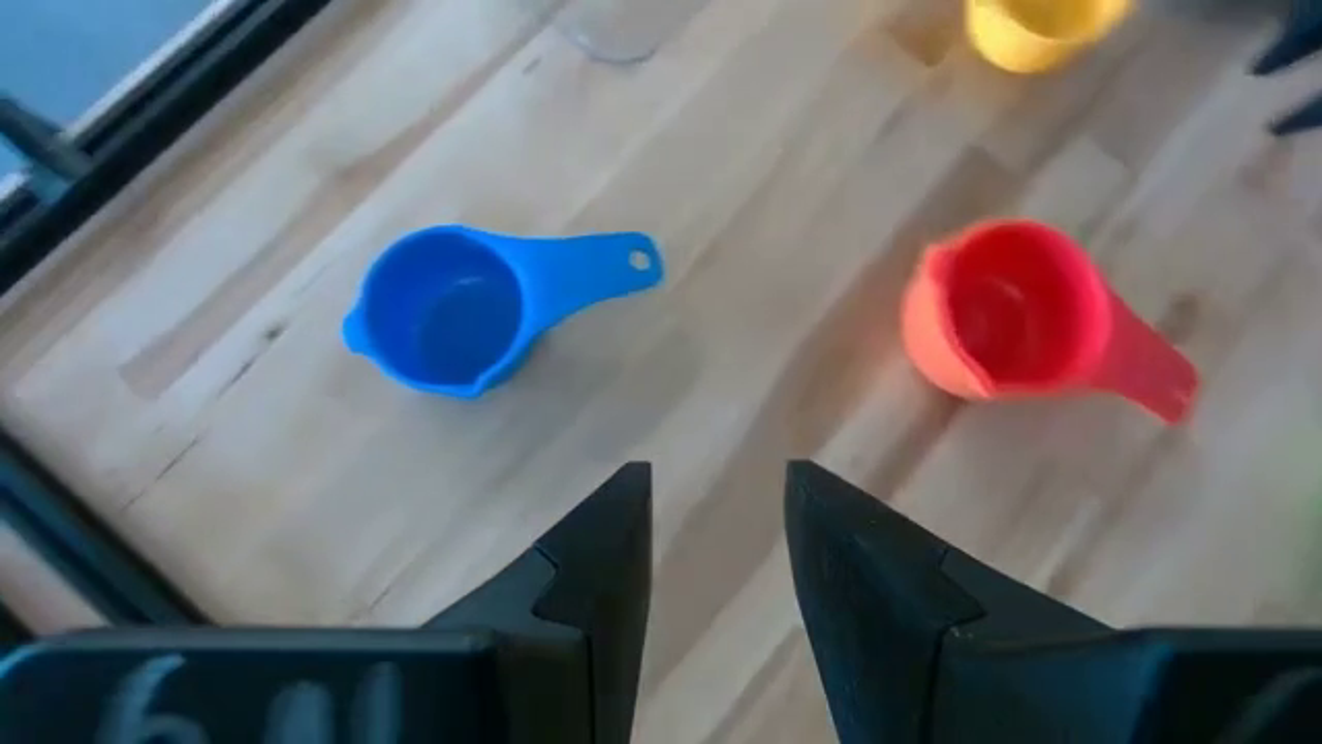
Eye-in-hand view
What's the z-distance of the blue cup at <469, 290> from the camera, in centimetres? Estimated at 34.2 centimetres.
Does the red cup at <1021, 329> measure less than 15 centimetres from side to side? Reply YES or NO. YES.
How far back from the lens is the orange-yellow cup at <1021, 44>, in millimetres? Approximately 356 millimetres.
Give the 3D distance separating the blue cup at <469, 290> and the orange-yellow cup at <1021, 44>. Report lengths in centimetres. 32.1 centimetres
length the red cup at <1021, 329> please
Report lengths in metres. I'd put the red cup at <1021, 329> at 0.113 metres.
